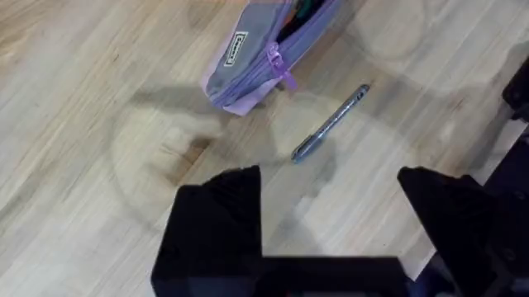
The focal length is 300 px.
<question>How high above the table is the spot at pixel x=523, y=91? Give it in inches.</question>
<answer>About 0.6 inches</answer>
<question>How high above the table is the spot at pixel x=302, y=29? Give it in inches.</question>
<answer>About 3.7 inches</answer>
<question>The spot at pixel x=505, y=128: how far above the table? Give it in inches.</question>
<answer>About 0.0 inches</answer>
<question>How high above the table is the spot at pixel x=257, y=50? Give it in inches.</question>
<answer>About 3.6 inches</answer>
